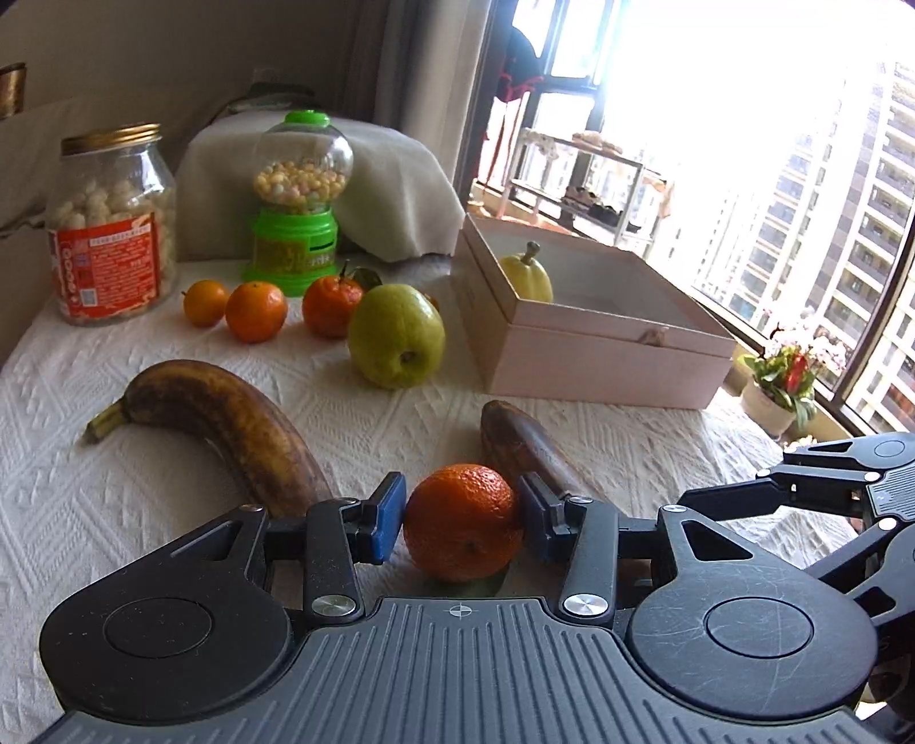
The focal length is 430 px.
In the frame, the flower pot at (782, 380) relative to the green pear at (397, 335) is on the right.
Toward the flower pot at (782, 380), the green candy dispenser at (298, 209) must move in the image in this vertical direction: down.
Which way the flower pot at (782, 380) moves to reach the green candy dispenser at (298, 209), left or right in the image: left.
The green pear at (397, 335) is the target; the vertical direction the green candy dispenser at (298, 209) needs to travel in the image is down.
